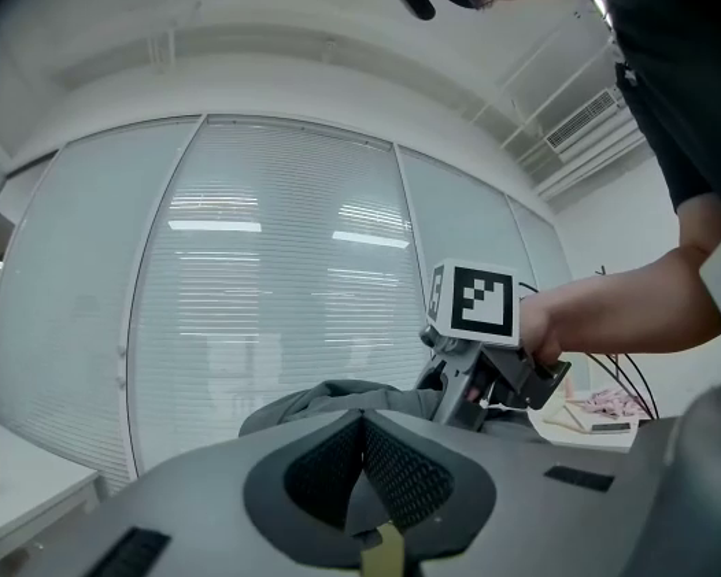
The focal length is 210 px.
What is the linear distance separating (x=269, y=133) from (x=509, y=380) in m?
1.281

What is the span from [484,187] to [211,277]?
70.25 inches

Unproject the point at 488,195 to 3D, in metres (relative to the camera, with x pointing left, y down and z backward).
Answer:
(-0.948, -0.715, -1.356)

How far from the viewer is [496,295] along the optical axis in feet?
0.498

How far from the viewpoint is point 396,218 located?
936 mm

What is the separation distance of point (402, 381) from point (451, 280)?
0.648 m

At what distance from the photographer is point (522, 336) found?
0.524 feet

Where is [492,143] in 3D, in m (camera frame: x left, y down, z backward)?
(-1.442, -1.644, -1.844)

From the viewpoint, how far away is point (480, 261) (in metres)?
1.055

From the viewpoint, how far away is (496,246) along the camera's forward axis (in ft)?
3.838

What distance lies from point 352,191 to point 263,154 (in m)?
0.452

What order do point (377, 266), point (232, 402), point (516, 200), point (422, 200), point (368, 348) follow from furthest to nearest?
point (516, 200) > point (422, 200) > point (377, 266) > point (368, 348) > point (232, 402)

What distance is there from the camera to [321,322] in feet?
2.231

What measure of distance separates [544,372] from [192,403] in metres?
0.805

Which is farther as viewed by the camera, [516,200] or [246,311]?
[516,200]

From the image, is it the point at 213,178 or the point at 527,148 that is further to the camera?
the point at 527,148

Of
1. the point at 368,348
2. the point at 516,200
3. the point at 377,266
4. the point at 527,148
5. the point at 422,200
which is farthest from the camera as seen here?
the point at 527,148

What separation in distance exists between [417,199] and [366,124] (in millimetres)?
639

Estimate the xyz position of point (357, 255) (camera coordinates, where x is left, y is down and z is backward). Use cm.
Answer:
(1.3, -12.9, -80.5)

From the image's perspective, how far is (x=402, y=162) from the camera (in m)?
1.081

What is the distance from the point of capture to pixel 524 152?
6.236 feet

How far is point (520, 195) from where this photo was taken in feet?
5.345
